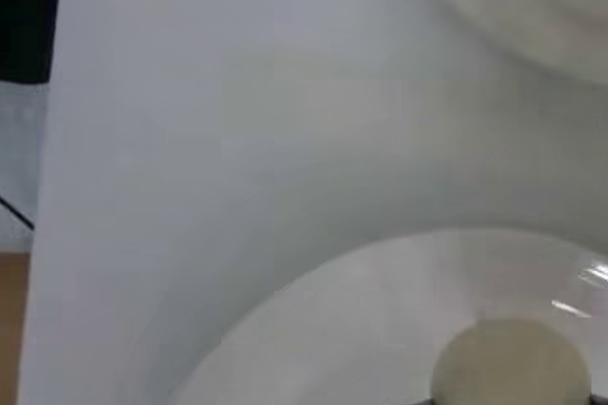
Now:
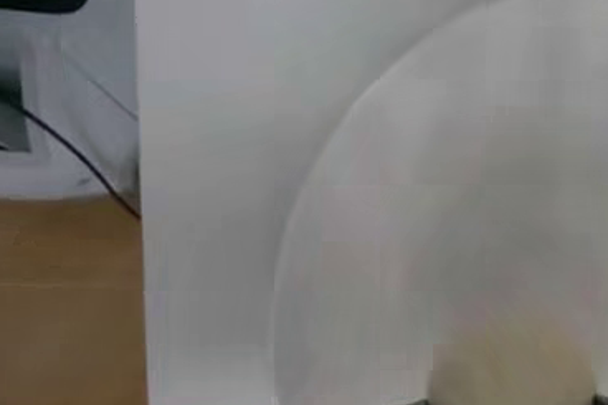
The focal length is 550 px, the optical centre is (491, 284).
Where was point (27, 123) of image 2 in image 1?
out of view
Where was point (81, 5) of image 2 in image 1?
[44, 83]
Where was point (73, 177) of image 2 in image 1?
[11, 236]
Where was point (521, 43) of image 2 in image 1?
[396, 259]
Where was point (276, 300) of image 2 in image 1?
out of view
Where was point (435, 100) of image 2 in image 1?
[313, 304]
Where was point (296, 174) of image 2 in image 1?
[179, 361]
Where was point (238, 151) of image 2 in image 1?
[126, 338]
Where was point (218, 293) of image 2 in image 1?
out of view
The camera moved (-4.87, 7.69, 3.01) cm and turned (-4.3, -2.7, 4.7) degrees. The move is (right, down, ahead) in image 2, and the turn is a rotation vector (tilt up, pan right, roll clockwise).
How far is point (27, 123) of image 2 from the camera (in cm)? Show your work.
In image 1: out of view, so can't triangulate
Depth by eye ≈ 70.5 cm
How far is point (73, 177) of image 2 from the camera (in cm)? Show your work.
In image 1: (11, 236)
Lens distortion: too large to triangulate
Depth by eye ≈ 75.1 cm
